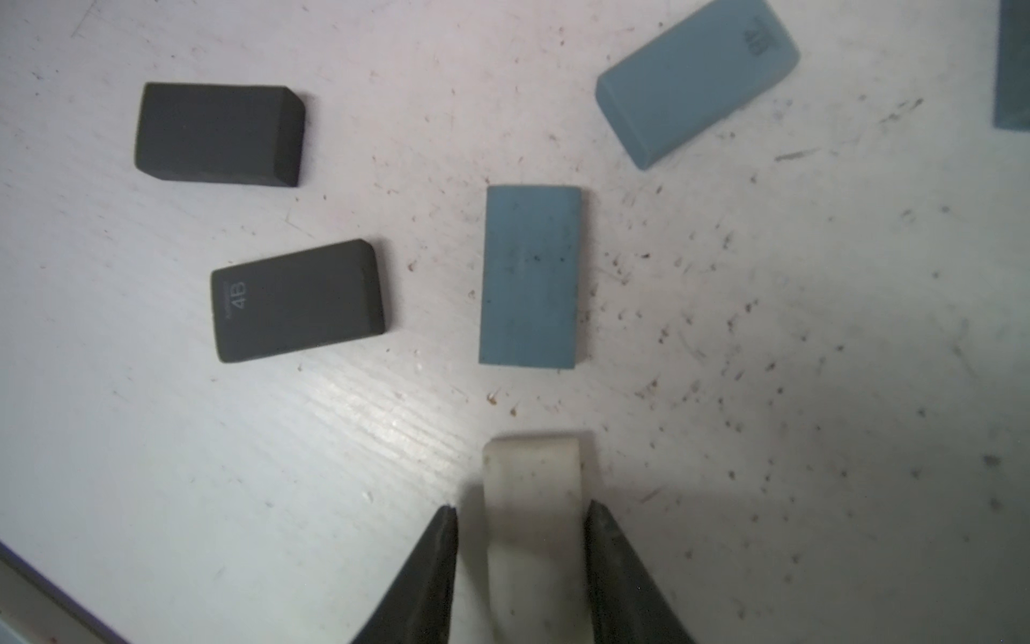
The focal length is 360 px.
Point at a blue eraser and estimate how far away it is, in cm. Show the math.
Position in the image: (727, 52)
Endpoints: (667, 31), (723, 117)
Size in the image = √((723 − 667)² + (117 − 31)²) = 103 px
Real size ≈ 2.5 cm
Depth = focal length × real size ÷ size in the image = 360 × 2.5 ÷ 103 = 8.7 cm
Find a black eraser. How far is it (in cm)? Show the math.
Position in the image: (216, 132)
Endpoints: (138, 128), (302, 137)
Size in the image = √((302 − 138)² + (137 − 128)²) = 164 px
Real size ≈ 4.6 cm
Depth = focal length × real size ÷ size in the image = 360 × 4.6 ÷ 164 = 10.1 cm
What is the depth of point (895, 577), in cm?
9.1
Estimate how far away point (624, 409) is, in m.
0.098
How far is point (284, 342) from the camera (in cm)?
9.8
